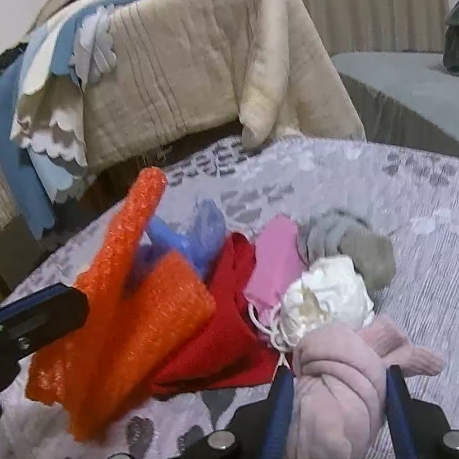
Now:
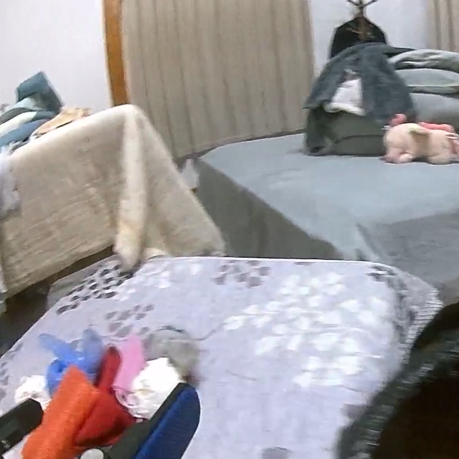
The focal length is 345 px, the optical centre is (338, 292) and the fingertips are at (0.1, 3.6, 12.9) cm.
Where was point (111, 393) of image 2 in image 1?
[238, 305]
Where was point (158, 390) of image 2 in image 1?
[339, 313]
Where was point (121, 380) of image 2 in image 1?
[255, 286]
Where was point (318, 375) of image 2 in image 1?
out of view
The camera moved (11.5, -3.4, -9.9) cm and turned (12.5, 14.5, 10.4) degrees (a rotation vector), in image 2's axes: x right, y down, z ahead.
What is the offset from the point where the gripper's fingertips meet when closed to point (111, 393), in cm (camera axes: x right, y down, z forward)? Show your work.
Same point in image 1: (238, 305)
Lens distortion: too large to triangulate
Depth by eye ≈ 25.4 cm
Right of the camera ≈ -20.6 cm
Down from the camera ≈ 9.1 cm
From the fingertips = (right, down, depth) - fingertips = (-20.6, 9.1, 25.4) - (0.1, 3.6, 12.9) = (-20.7, 5.5, 12.5) cm
Between the fingers? no
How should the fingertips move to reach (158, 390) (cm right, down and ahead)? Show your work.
Same point in image 1: (339, 313)
Lens distortion: too large to triangulate
Depth by eye ≈ 25.2 cm
Right of the camera ≈ -15.0 cm
Down from the camera ≈ 8.2 cm
From the fingertips = (right, down, depth) - fingertips = (-15.0, 8.2, 25.2) - (0.1, 3.6, 12.9) = (-15.1, 4.6, 12.3) cm
Between the fingers? no
